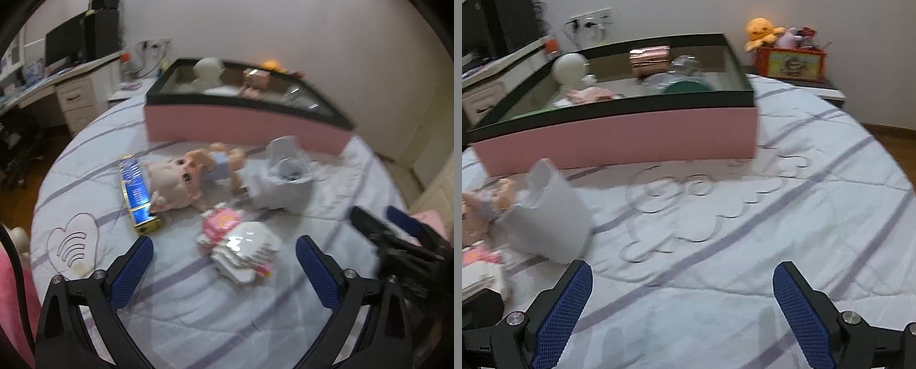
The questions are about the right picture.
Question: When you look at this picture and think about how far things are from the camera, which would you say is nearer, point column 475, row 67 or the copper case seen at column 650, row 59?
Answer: The copper case seen at column 650, row 59 sits closer.

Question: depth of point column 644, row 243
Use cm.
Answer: Depth: 15.4cm.

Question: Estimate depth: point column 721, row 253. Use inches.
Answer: Maybe 5.6in.

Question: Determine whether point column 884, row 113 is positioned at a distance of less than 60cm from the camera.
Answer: No.

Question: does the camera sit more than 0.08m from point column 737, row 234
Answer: Yes.

